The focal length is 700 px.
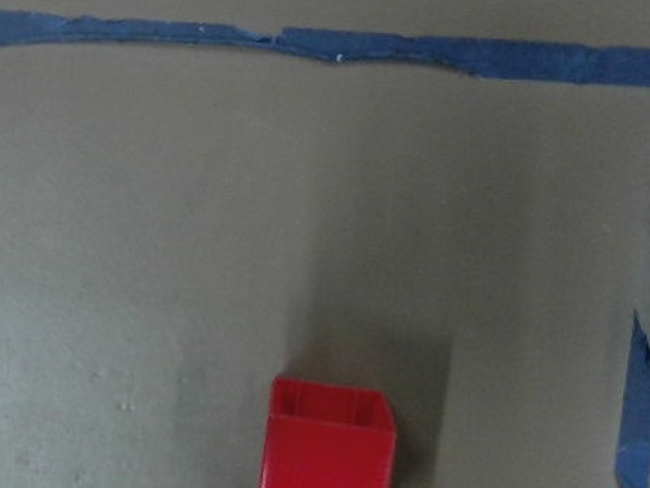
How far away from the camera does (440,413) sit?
0.199 meters

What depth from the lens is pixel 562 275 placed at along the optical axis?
0.644 feet

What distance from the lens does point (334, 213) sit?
19.2cm

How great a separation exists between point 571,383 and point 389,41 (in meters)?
0.107

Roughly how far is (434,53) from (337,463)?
10.8 centimetres

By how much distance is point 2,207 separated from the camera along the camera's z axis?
189 mm

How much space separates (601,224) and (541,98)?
0.038m

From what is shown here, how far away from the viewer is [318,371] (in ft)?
0.645

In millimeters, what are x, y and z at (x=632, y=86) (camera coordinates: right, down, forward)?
(81, -41, 192)

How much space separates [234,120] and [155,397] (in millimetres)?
81

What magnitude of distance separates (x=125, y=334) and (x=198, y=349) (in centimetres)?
2.1

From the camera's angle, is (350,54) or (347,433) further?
(350,54)

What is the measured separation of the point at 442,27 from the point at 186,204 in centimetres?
8.3

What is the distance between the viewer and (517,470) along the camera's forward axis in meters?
0.202

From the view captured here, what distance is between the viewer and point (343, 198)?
0.630 ft

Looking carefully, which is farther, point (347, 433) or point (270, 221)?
point (270, 221)

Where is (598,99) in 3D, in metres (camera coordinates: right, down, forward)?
(0.072, -0.038, 0.192)

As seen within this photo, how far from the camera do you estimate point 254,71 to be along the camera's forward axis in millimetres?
188

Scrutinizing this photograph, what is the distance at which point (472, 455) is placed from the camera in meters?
0.201

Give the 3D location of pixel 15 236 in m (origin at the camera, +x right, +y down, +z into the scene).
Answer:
(-0.087, -0.002, 0.190)
